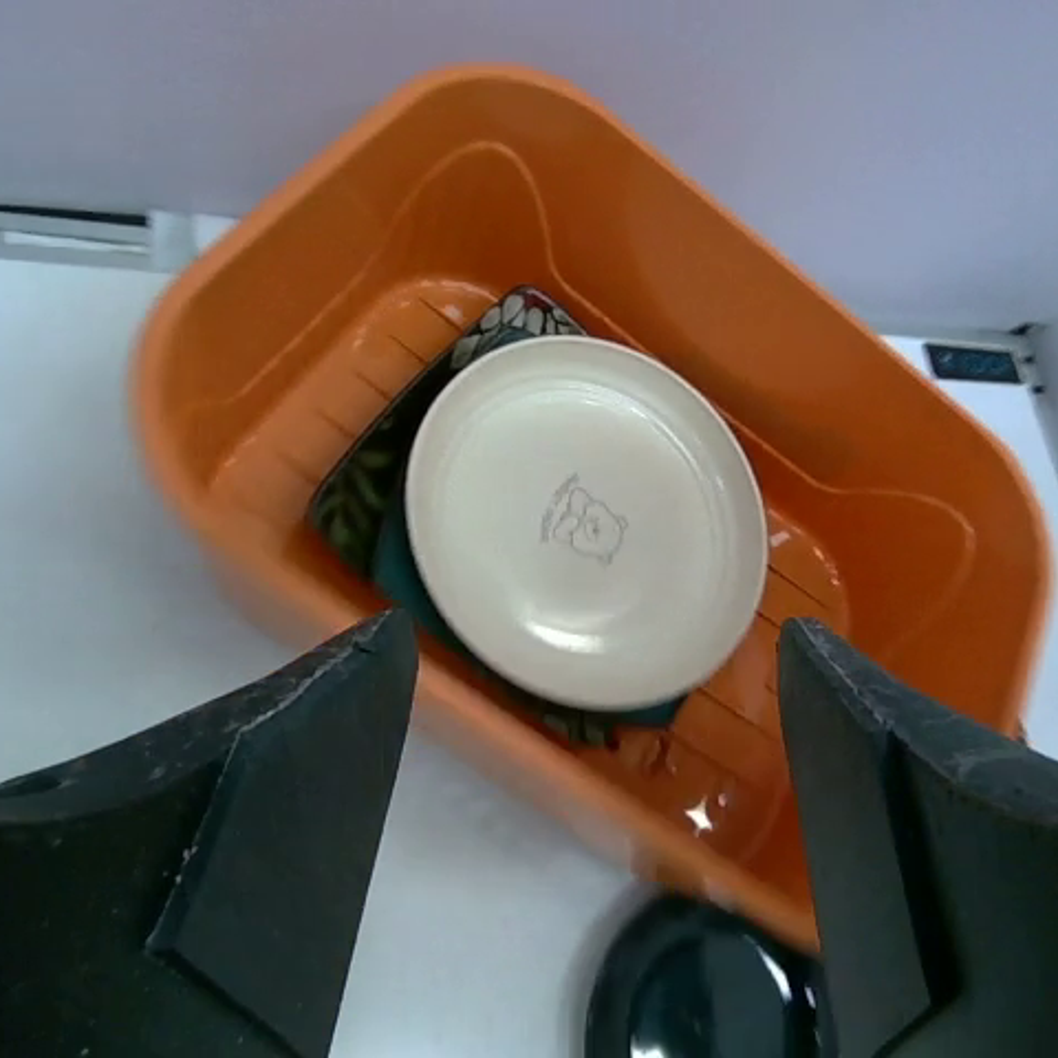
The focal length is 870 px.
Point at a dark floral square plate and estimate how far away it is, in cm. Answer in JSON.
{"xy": [375, 452], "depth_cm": 41.6}
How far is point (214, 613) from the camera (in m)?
0.417
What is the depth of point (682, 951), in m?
0.451
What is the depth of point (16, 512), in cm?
39.6
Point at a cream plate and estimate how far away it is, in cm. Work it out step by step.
Pixel: (587, 523)
Edges: (449, 386), (724, 662)
Span in the image = sqrt((724 - 449)^2 + (662 - 386)^2) = 390 px
Physical span ≈ 19.3 cm
Distance from the camera = focal length * physical span / span in the image = 870 * 19.3 / 390 = 43.1 cm
